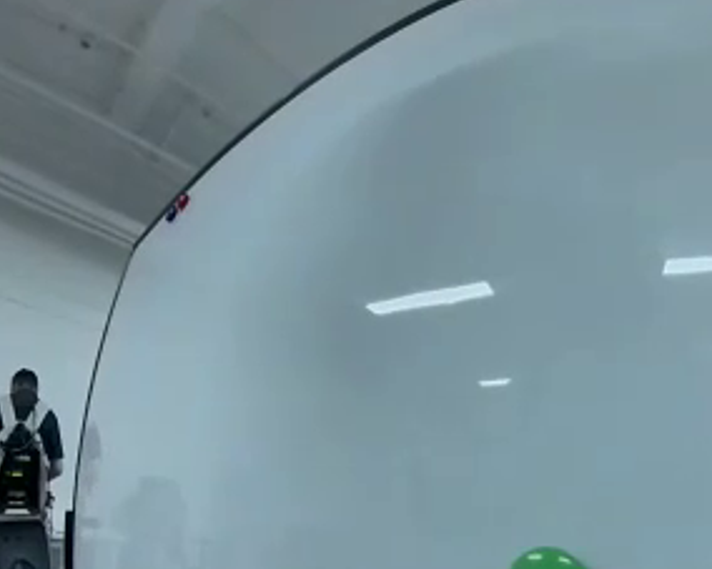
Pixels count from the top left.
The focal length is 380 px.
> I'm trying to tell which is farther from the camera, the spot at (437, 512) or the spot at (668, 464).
The spot at (437, 512), I'd say.
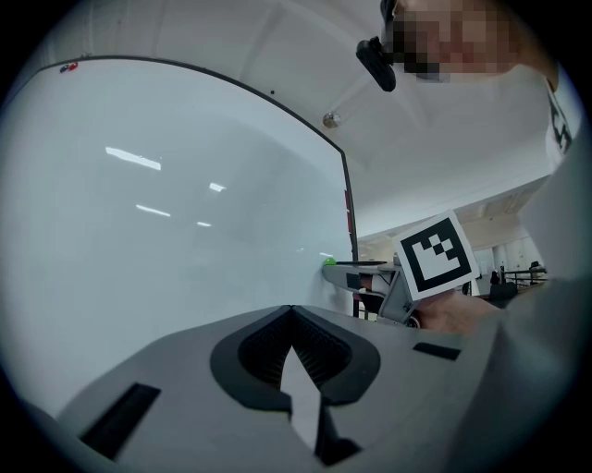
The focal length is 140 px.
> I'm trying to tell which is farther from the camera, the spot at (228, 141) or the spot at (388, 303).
The spot at (228, 141), I'd say.
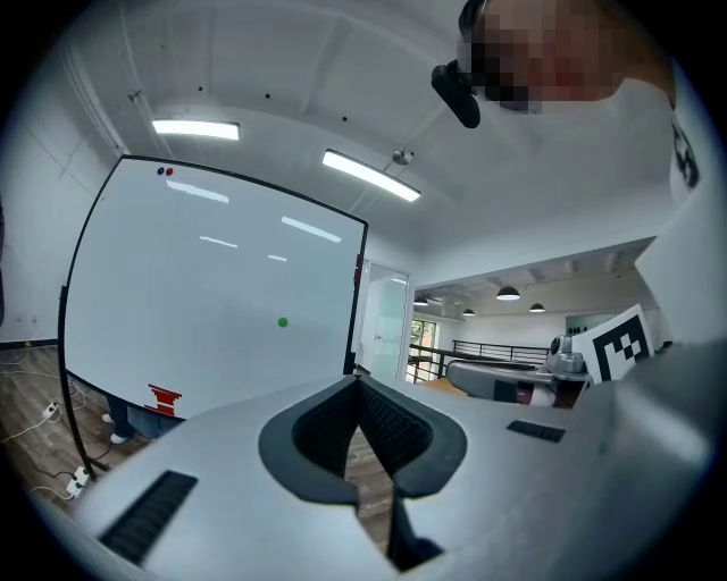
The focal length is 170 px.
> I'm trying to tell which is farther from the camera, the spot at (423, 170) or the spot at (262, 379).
The spot at (423, 170), I'd say.
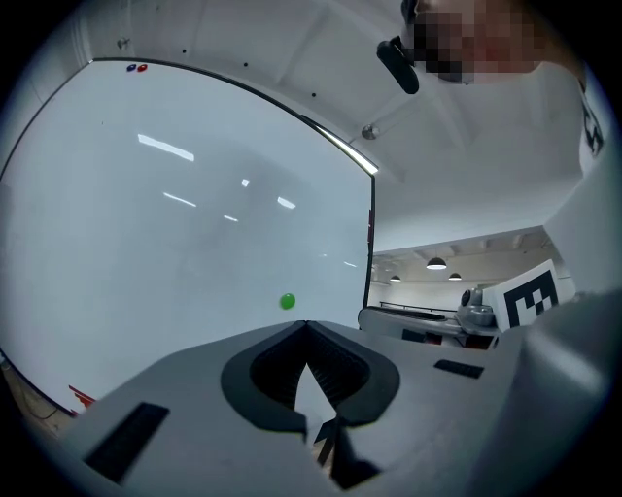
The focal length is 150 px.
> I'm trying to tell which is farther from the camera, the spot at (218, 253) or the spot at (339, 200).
The spot at (339, 200), I'd say.
